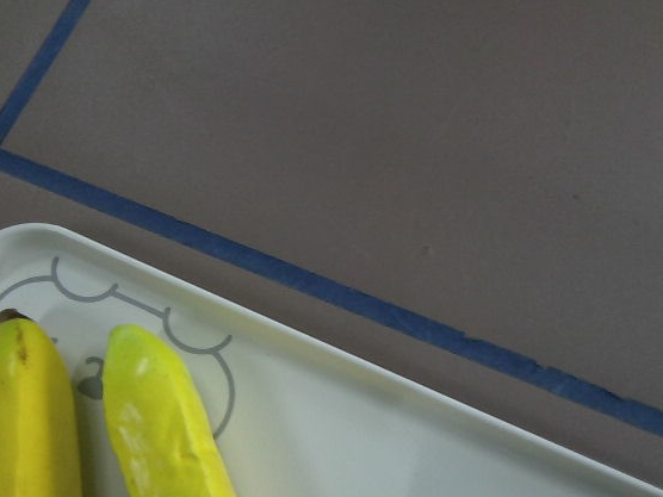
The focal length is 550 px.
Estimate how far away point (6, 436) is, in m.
0.190
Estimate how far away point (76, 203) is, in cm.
25.0
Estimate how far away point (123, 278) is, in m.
0.237
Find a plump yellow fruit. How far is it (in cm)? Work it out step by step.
Position in the image: (181, 494)
Edge pixels: (119, 464), (210, 431)
Size in pixels = √((210 - 119)² + (464 - 431)²) = 97 px
True size ≈ 3.3 cm
Distance = focal length · true size / size in pixels = 550 · 3.3 / 97 = 18.7 cm
